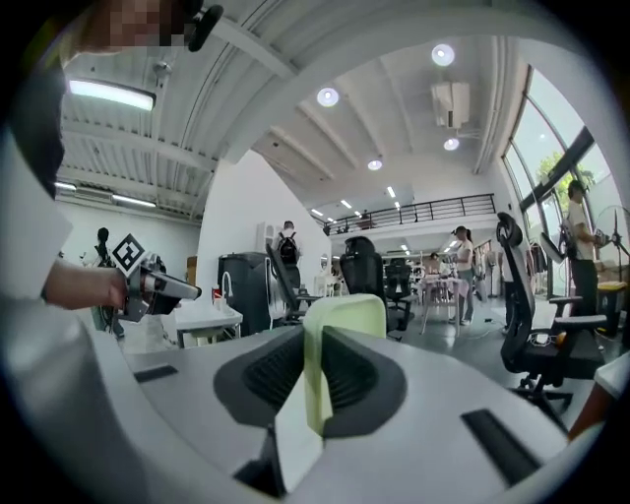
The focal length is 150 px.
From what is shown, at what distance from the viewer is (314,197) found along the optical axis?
767.1cm

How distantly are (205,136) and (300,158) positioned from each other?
531.6 cm

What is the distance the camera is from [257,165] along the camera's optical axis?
2967mm

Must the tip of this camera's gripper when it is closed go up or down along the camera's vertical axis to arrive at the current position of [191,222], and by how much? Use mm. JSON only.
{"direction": "up", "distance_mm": 897}

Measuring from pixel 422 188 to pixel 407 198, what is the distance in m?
0.77

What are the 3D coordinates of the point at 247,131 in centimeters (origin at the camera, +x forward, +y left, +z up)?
(126.8, 76.7, 132.8)

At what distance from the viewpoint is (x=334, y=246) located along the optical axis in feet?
23.13

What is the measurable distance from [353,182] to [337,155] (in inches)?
60.66

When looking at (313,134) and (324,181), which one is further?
(324,181)

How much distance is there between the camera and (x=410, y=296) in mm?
1179

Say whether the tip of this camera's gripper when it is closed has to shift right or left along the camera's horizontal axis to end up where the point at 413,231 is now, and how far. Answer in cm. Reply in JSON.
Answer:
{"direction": "right", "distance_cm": 372.0}

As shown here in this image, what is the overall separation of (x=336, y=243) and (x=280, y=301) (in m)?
5.48

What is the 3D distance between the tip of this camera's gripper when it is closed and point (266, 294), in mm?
1705

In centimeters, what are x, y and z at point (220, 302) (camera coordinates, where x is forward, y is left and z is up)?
(110.2, 83.6, -43.3)

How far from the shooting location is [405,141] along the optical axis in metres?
4.59

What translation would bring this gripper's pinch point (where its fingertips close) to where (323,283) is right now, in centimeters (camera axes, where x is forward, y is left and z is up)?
(413.4, -17.9, -84.2)

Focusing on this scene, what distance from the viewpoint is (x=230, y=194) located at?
182.7 centimetres

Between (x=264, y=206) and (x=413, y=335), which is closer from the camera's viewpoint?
(x=413, y=335)

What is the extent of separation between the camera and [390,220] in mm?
5877

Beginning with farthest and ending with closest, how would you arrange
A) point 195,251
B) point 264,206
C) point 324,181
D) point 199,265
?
point 324,181 → point 195,251 → point 264,206 → point 199,265

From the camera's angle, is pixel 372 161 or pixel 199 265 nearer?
pixel 199 265

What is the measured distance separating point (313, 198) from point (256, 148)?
3725 millimetres

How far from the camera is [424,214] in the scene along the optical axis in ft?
16.32

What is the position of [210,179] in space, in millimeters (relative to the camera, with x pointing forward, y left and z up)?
(2046, 1824, 1237)

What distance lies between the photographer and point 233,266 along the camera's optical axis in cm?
153.3

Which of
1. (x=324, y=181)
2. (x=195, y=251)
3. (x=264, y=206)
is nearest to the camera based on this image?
(x=264, y=206)

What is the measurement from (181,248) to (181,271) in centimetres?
63.0
